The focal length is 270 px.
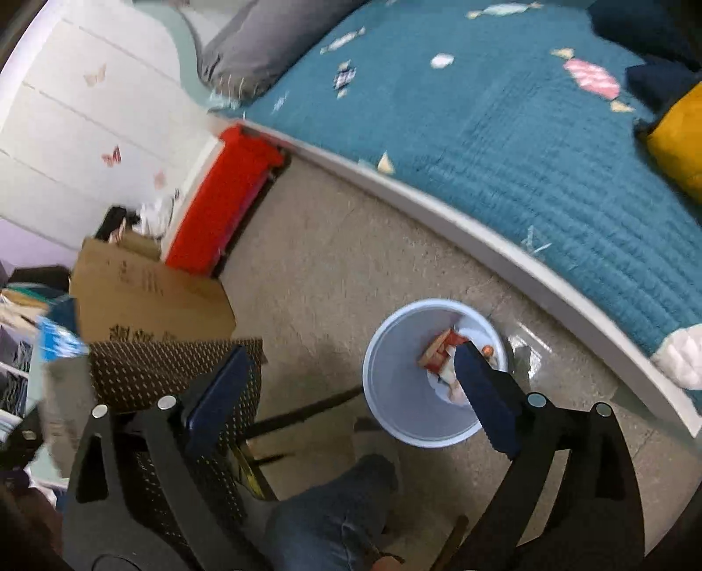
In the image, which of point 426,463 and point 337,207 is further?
point 337,207

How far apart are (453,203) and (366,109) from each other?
0.26 m

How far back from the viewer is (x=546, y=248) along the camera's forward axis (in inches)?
8.02

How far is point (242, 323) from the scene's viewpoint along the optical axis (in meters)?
1.18

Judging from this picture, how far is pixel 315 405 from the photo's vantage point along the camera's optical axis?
52.6 centimetres

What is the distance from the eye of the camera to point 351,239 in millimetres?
925

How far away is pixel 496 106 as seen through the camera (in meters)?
0.26

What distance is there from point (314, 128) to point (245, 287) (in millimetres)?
950

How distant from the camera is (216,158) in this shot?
108.8 cm

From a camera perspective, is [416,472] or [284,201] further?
[284,201]

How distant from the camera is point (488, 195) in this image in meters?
0.25

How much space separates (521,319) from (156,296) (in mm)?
1274

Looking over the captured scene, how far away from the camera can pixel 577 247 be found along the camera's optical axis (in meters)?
0.18

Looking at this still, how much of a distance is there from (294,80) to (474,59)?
58.7cm

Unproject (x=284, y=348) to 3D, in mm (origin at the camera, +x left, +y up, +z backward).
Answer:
(259, -296, -972)

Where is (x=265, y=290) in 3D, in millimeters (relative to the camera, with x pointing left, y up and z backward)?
(380, -86, -1136)

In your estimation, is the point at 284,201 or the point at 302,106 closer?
the point at 302,106

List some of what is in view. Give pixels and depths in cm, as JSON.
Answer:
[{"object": "red bench", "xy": [220, 207], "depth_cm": 121.2}, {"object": "pale round bin", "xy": [386, 387], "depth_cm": 48.8}]
